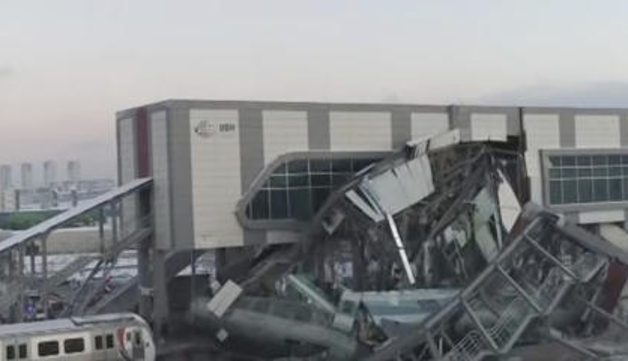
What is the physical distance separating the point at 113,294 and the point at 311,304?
11989mm

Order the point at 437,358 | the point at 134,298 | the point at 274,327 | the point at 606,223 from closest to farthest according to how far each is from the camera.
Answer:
the point at 437,358, the point at 274,327, the point at 134,298, the point at 606,223

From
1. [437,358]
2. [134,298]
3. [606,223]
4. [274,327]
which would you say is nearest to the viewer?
[437,358]

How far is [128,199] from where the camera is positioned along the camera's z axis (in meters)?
39.9

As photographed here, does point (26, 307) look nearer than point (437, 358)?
No

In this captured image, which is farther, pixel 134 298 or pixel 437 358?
pixel 134 298

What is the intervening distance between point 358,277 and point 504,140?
9.56 meters

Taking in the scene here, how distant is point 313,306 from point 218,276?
7.97 meters

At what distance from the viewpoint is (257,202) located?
37892mm

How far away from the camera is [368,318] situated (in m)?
30.7

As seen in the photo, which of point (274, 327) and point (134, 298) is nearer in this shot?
point (274, 327)

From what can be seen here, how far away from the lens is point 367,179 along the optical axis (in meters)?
36.2

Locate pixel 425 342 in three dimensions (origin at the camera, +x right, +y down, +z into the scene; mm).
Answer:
(3553, 5159, 29883)

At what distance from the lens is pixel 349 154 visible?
1580 inches

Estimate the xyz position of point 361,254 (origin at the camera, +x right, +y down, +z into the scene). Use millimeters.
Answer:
(1939, 3085, 38561)

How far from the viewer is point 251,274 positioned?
3800 centimetres

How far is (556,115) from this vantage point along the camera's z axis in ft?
153

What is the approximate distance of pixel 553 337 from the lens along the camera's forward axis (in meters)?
32.1

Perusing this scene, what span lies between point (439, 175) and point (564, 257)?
724cm

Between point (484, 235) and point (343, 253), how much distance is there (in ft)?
19.8

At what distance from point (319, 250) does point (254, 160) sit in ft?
15.6

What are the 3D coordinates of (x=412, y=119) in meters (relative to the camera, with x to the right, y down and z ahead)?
(4.43, -2.75, 42.09)

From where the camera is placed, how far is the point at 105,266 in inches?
1525
